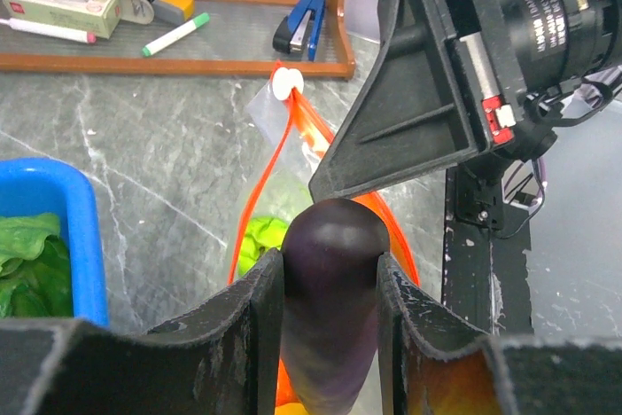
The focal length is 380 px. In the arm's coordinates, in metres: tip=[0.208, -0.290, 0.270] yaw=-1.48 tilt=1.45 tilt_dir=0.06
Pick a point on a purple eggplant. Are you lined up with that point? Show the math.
Purple eggplant: at (334, 355)
Where the gripper would land if lowered straight down: (334, 260)
Offset right in the picture ≈ 0.005 m
Offset up in the picture ≈ -0.030 m
Picture right, in the arm's axes = (cos(yaw), sin(yaw)) = (cos(-1.48), sin(-1.48)) = (0.091, -0.996)
Picture up, in the arm's axes = (-sin(yaw), cos(yaw)) = (0.996, 0.091)
Move = offset right × picture right + offset up × picture up = 0.005 × (0.091, -0.996) + (-0.030) × (0.996, 0.091) = (-0.029, -0.008) m
Target = tip + move = (0.208, -0.290) + (-0.029, -0.008) = (0.179, -0.298) m
Distance to move = √((-0.029)² + (-0.008)²) = 0.030 m
Lined up (within 0.02 m)? 0.030 ≥ 0.02, so no
